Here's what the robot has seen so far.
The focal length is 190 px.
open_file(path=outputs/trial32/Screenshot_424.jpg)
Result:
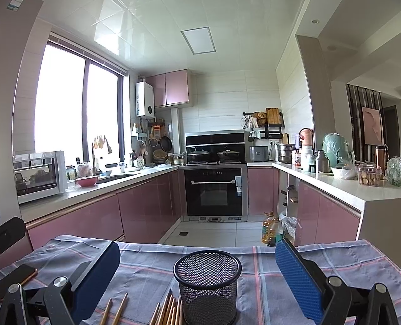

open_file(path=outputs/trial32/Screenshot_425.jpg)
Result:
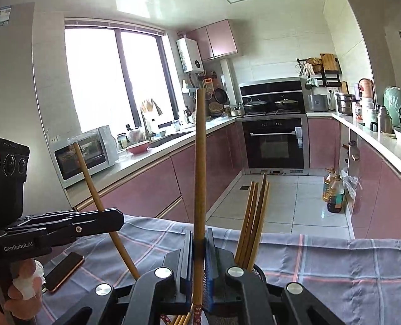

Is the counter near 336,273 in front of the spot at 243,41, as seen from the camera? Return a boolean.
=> true
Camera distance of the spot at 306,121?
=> The distance from the camera to the spot at 306,121 is 1.9 meters.
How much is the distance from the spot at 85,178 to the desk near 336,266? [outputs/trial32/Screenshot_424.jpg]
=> The direct distance between the spot at 85,178 and the desk near 336,266 works out to 1.4 meters.
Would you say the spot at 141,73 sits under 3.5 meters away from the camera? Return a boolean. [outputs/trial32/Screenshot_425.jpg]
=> true
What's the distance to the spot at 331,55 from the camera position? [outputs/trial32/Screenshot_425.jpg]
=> The distance between the lens and the spot at 331,55 is 1.8 meters.
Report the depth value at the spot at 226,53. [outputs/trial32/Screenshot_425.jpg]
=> The distance from the camera to the spot at 226,53 is 2.4 meters.
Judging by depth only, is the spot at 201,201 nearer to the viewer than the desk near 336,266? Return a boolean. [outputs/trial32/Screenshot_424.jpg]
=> false
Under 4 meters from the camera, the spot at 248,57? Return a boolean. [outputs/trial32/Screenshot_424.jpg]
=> true
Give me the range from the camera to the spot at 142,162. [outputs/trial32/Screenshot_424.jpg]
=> The spot at 142,162 sits 2.5 meters from the camera.
